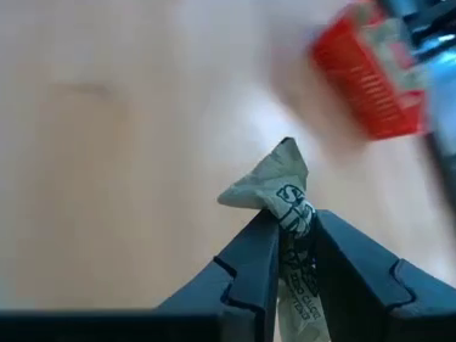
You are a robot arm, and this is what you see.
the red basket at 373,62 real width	14.0 centimetres
